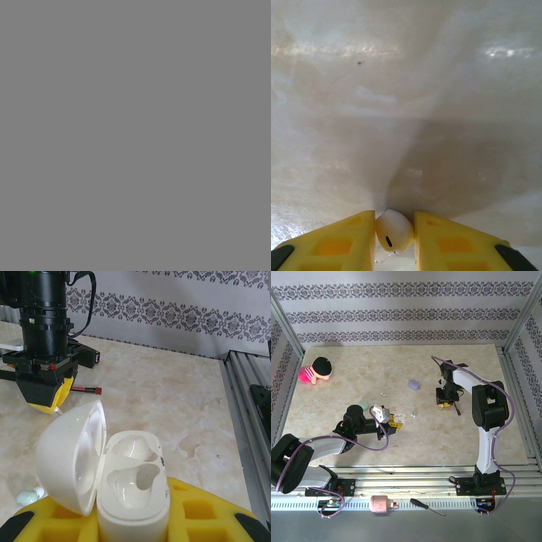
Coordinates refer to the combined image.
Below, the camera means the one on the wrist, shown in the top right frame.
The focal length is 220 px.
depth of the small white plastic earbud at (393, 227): 8.4 cm
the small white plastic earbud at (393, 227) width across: 1.4 cm
